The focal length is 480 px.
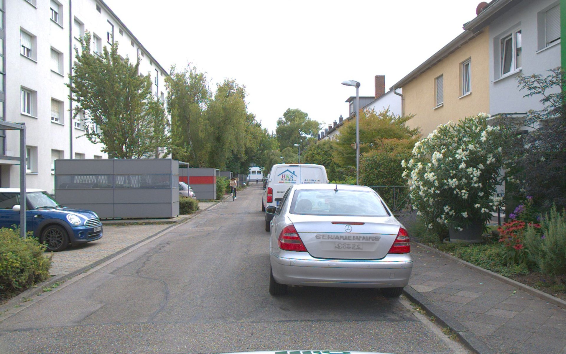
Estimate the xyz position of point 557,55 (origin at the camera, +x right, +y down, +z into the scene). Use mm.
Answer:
(6561, -2735, 11552)

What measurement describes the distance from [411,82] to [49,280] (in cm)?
1965

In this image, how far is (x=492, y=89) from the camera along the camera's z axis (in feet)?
48.9

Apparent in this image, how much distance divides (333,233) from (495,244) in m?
4.22

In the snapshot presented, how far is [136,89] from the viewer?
23.0 metres

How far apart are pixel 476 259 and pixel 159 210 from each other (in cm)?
1361

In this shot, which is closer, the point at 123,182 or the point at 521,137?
the point at 521,137

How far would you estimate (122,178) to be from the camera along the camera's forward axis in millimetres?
18731

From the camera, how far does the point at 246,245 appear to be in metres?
11.1

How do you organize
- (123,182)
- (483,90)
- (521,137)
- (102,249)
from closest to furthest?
(521,137)
(102,249)
(483,90)
(123,182)

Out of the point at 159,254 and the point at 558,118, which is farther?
the point at 159,254

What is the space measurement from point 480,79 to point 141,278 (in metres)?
12.8

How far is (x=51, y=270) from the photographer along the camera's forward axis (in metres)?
7.31

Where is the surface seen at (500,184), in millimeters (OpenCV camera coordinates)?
(4130, 193, 9209)

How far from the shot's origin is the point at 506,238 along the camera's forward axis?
737 centimetres

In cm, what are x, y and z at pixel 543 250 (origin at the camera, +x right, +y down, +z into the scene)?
(339, 96, 630)

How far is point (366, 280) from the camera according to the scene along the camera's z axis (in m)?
5.36

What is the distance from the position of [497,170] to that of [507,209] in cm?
155

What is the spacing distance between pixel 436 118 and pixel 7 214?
51.6 ft

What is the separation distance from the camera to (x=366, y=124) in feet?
63.7

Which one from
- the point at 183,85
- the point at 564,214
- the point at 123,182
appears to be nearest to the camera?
the point at 564,214

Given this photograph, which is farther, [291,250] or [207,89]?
[207,89]

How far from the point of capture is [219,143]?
50960mm
